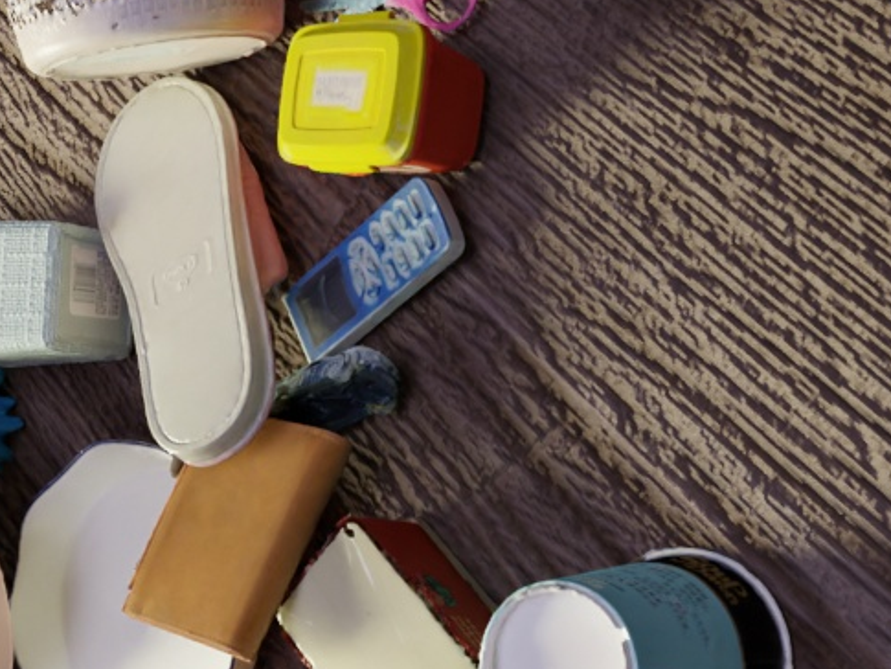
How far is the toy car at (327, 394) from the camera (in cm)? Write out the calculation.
Opposite edges: (272, 418), (397, 368)
Actual size ≈ 7.4 cm
Apparent size = sqrt((397 - 272)^2 + (418 - 368)^2) = 135 px
Focal length ≈ 1690 px
Depth = focal length * actual size / apparent size = 1690 * 7.4 / 135 = 92.6 cm
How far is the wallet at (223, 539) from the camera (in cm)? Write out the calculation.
Opposite edges: (286, 421), (188, 639)
Actual size ≈ 13.2 cm
Apparent size = sqrt((286 - 188)^2 + (639 - 421)^2) = 239 px
Depth = focal length * actual size / apparent size = 1690 * 13.2 / 239 = 93.3 cm
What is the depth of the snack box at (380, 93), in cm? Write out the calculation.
Opposite edges: (279, 95), (485, 95)
Actual size ≈ 10.8 cm
Apparent size = 485 - 279 = 206 px
Depth = focal length * actual size / apparent size = 1690 * 10.8 / 206 = 88.6 cm
